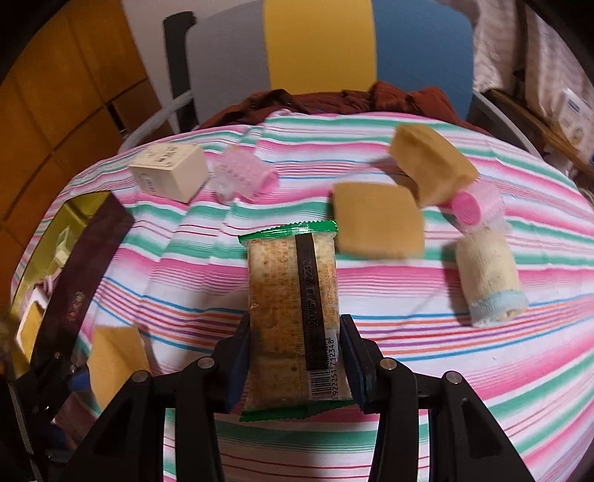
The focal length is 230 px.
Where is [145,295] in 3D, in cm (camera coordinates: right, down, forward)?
(-13.3, 3.2, 16.9)

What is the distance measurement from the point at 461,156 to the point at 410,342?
0.167 metres

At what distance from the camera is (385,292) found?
0.152 meters

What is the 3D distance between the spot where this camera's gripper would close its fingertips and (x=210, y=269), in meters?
0.087

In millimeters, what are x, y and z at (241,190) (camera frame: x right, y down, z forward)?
(-49, -63, 198)

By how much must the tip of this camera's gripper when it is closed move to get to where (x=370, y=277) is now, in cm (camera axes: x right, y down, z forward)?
(5.3, -2.3, 3.0)

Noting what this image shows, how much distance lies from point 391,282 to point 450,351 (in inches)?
2.72

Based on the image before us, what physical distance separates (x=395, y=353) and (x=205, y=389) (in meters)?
0.116

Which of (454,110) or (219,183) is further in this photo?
(454,110)

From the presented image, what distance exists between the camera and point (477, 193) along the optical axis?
0.149 meters

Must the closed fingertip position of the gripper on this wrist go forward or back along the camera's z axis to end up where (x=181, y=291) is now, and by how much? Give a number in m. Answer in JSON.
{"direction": "forward", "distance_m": 0.036}

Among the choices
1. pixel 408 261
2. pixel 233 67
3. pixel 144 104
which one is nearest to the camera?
pixel 408 261

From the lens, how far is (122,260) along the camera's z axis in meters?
0.194

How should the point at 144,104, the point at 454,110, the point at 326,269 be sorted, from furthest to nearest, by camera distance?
the point at 144,104, the point at 454,110, the point at 326,269

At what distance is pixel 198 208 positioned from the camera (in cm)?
21.0

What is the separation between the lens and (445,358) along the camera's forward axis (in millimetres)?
120

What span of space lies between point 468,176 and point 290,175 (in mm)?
175

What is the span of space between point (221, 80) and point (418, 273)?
3.162ft

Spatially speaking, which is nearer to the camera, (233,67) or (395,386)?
(395,386)

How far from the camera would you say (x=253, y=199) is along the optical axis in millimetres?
203

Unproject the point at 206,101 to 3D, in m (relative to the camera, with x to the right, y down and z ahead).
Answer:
(-0.379, -0.673, 0.744)

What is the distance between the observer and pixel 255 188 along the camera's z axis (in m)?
0.196

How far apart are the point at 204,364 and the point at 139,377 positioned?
0.088 feet

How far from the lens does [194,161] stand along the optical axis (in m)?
0.217

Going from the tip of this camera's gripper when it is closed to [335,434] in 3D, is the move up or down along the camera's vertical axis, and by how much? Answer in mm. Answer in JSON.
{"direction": "down", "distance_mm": 68}

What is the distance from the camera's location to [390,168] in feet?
0.722
